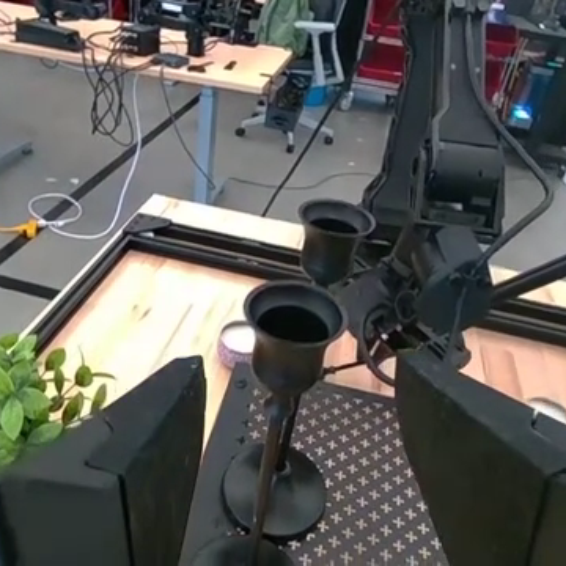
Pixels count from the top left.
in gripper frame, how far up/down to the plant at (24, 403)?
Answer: Move 13.7 centimeters down.
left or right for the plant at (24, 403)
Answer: Left for the plant at (24, 403).
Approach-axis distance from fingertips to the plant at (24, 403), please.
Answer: Estimated 20.2 centimeters.
